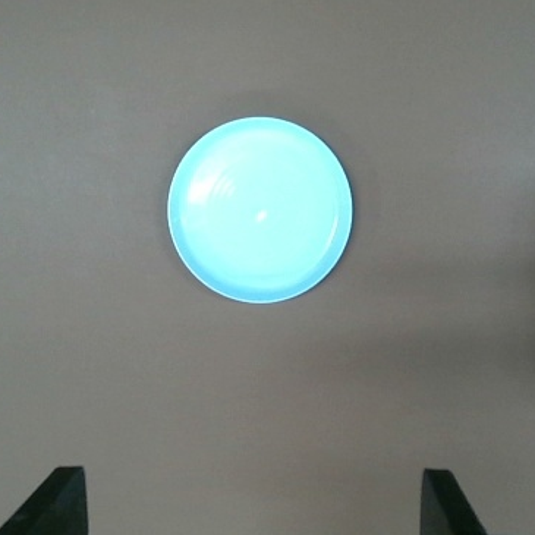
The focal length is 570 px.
The light blue plate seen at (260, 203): how far in front of the fingers, along the direction the hand points? (Unit: mm) 429
